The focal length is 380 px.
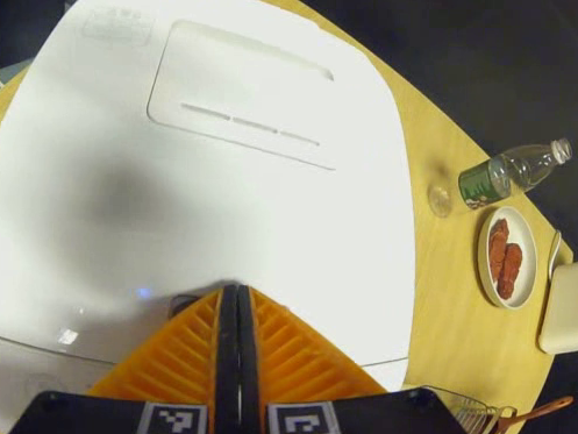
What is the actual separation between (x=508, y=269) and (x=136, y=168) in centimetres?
62.0

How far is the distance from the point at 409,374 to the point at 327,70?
0.408 metres

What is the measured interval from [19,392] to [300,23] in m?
0.282

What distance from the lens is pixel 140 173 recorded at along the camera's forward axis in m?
0.145

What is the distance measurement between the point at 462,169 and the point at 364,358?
51.8cm

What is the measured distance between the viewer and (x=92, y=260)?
4.99 inches

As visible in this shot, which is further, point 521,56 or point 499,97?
point 499,97

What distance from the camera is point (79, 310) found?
119 millimetres

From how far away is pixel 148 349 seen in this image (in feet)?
0.336

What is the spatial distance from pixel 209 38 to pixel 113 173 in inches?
4.33

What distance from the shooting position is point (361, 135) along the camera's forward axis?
0.714 ft

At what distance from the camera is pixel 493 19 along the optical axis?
0.430m

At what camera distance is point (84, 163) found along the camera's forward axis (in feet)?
0.437

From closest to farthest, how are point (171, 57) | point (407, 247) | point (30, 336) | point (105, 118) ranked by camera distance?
1. point (30, 336)
2. point (105, 118)
3. point (171, 57)
4. point (407, 247)

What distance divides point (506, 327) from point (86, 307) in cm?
66.7

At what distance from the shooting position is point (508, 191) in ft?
1.370

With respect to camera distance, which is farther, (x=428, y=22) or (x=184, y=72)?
(x=428, y=22)

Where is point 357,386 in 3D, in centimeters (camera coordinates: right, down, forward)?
(2.0, 5.3, 9.2)

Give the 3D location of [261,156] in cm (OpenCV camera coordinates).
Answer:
(-1.3, -3.3, 17.7)

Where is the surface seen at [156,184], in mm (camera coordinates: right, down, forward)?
(-55, -15, 148)

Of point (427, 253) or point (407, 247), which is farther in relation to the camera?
point (427, 253)

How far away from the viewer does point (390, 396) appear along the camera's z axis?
0.258ft

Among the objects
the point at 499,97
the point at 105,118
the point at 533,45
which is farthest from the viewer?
the point at 499,97
